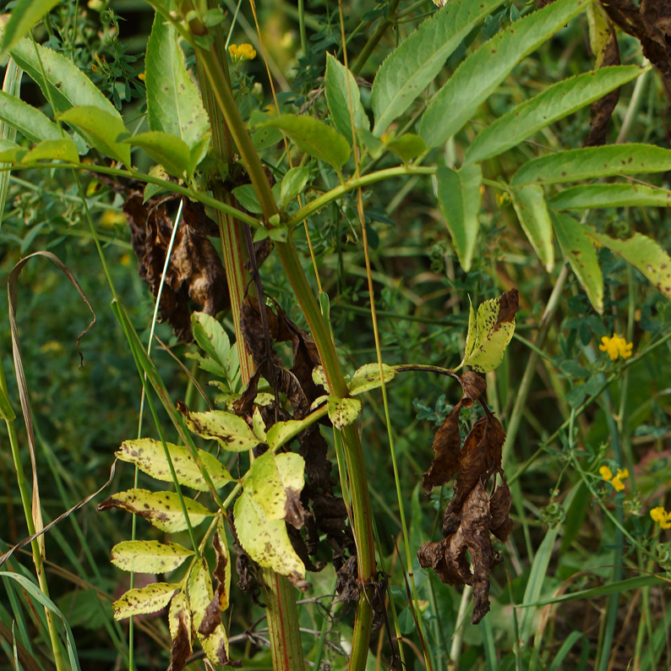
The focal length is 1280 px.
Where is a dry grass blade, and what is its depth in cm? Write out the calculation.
Position in the image: (21, 369)
Edges: (36, 251), (40, 552)
Apparent span = √((40 − 36)² + (552 − 251)²) = 301 px
Physical span ≈ 18.7 cm
Depth = focal length × physical span / apparent span = 1280 × 18.7 / 301 = 79.5 cm
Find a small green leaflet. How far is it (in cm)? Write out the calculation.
Position in the image: (490, 331)
Edges: (475, 369), (509, 290)
Apparent span = √((509 − 475)² + (369 − 290)²) = 86 px
Physical span ≈ 4.8 cm
Depth = focal length × physical span / apparent span = 1280 × 4.8 / 86 = 71.4 cm
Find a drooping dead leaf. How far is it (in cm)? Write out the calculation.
Position in the image: (470, 504)
Edges: (471, 383), (471, 620)
Apparent span = 620 − 383 = 237 px
Physical span ≈ 13.2 cm
Depth = focal length × physical span / apparent span = 1280 × 13.2 / 237 = 71.3 cm
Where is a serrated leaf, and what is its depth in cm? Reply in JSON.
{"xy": [493, 65], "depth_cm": 60.1}
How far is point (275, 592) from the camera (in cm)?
75.6
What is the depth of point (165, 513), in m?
0.723
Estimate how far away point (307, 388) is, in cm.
75.4
